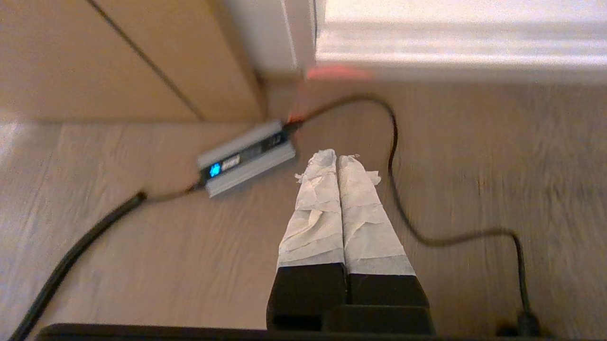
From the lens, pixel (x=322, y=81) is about 826 millimeters away.
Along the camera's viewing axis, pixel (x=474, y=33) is 744 millimeters out.
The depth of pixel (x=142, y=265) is 748 millimeters.
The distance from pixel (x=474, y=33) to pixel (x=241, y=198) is 700 millimeters.
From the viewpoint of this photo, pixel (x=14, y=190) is 835 millimeters away.
